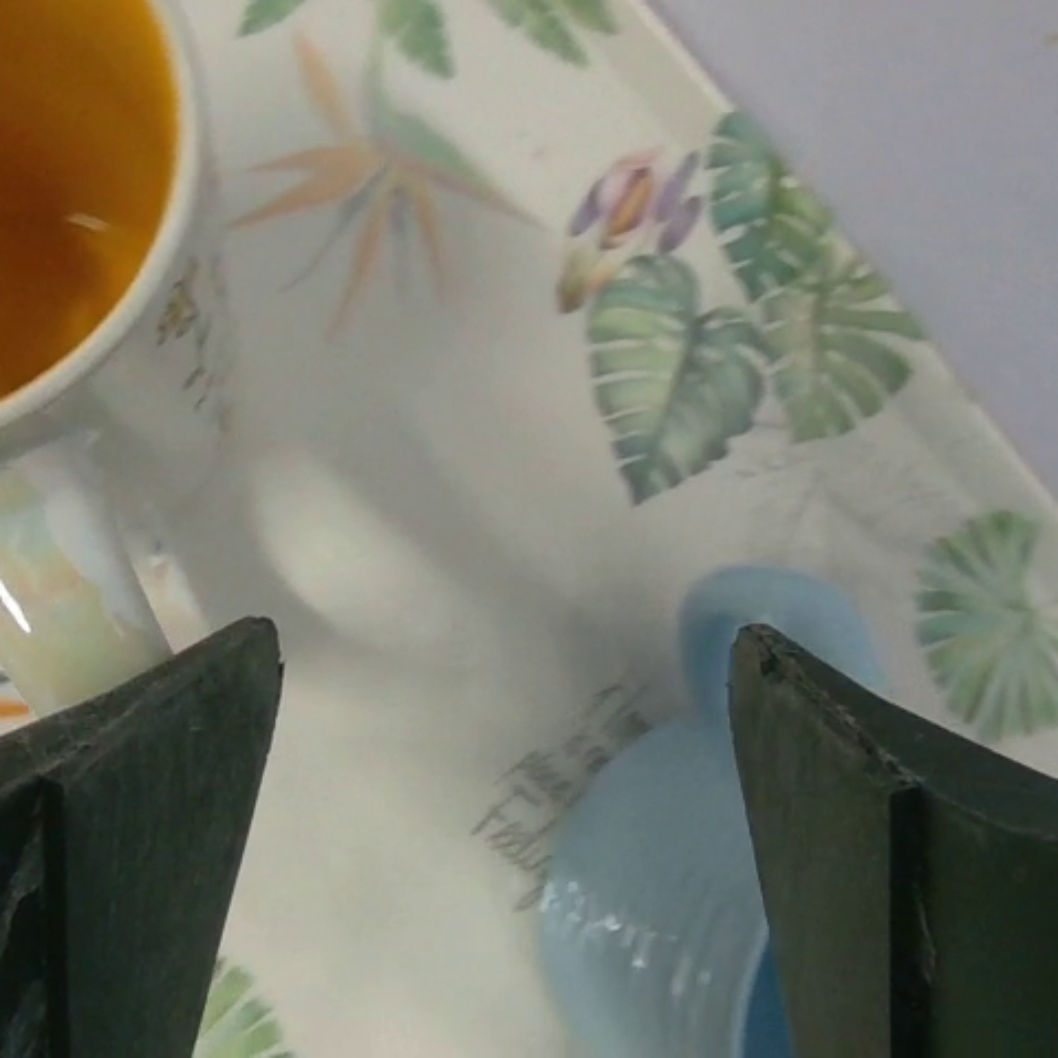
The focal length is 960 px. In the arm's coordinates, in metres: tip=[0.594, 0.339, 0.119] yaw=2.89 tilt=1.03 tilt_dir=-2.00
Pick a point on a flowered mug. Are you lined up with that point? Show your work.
Flowered mug: at (25, 474)
Going straight down, the gripper lands at: (415, 649)
Gap right in the image ~ -0.068 m
Gap up in the image ~ 0.022 m
Image right, in the arm's axes = (cos(yaw), sin(yaw)) = (cos(2.89), sin(2.89)) = (-0.969, 0.249)
Image up, in the arm's axes = (-sin(yaw), cos(yaw)) = (-0.249, -0.969)
Move = gap right * image right + gap up * image up = -0.068 * (-0.969, 0.249) + 0.022 * (-0.249, -0.969) = (0.060, -0.038) m
New position = tip + move = (0.594, 0.339) + (0.060, -0.038) = (0.654, 0.301) m
Length of the move = sqrt(0.060**2 + (-0.038)**2) = 0.071 m
Lined up (within 0.02 m)? 0.071 >= 0.02, so no
